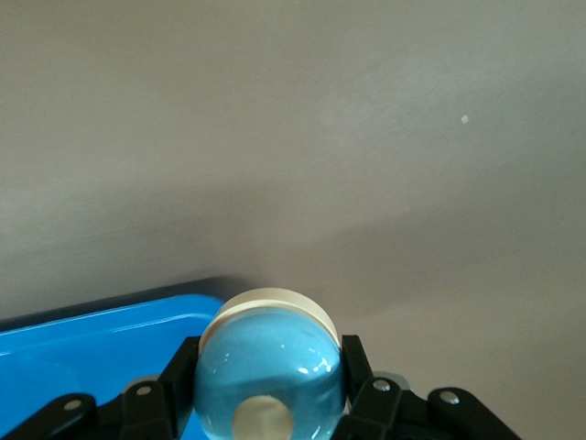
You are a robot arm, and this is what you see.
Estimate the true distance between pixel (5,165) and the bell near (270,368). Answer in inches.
9.1 inches
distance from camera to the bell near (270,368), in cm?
11.6 centimeters
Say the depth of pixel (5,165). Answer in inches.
9.1 inches
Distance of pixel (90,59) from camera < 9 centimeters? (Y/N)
N
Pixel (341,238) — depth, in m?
0.251 meters
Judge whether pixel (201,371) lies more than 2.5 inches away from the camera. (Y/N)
Y
